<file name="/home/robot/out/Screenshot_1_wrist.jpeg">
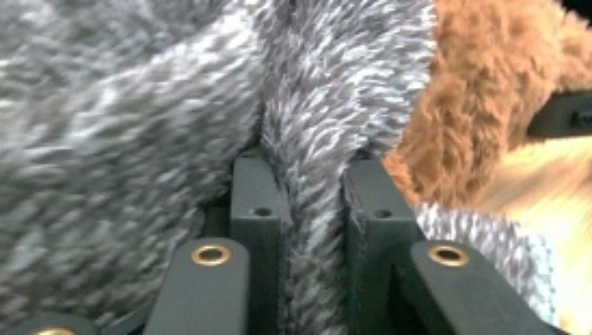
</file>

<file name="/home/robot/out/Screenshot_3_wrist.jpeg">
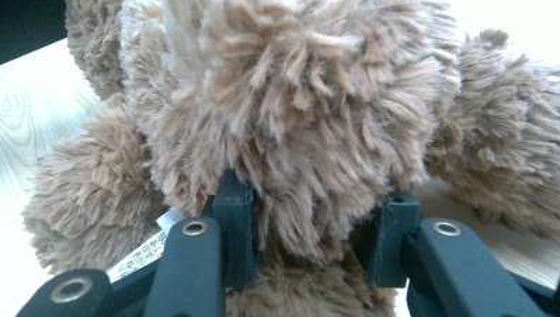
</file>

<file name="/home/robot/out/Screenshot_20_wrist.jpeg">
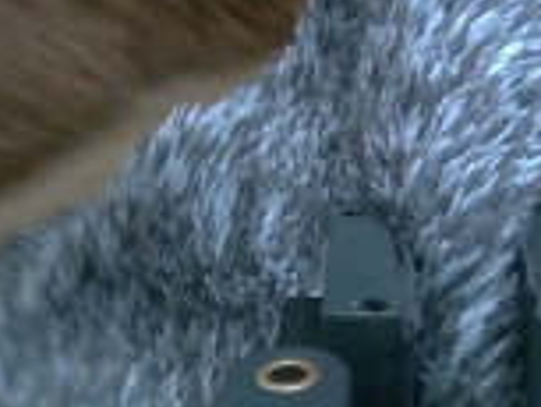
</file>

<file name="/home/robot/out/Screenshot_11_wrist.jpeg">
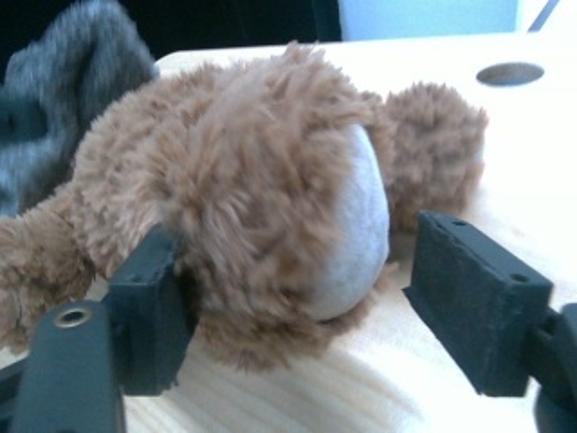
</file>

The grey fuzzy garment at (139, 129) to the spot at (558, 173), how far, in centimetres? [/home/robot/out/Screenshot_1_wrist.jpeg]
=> 29.8 cm
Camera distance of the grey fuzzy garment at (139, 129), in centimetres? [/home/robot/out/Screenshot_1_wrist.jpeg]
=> 9.1 cm
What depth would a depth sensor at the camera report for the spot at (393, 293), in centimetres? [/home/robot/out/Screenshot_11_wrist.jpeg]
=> 20.3 cm
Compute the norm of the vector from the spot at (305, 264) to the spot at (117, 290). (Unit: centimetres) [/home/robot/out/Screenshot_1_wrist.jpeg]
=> 4.0 cm
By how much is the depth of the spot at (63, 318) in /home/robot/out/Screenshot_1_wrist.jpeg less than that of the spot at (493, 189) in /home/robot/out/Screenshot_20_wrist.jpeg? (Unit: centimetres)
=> 3.5 cm
